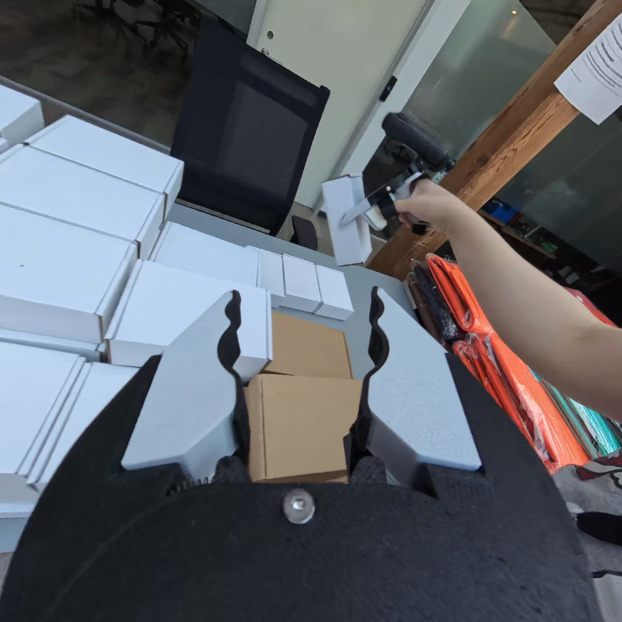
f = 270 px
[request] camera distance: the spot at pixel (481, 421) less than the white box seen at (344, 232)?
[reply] yes
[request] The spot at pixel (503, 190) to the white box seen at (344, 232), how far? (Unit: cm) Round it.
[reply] approx 327 centimeters
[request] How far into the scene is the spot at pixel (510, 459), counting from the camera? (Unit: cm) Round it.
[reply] About 6 centimeters from the camera.
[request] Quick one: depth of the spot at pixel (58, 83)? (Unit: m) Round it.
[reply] The spot at pixel (58, 83) sits about 2.07 meters away.
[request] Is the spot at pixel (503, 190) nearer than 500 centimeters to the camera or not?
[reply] yes
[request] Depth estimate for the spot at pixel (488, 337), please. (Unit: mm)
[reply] Looks like 782 millimeters.
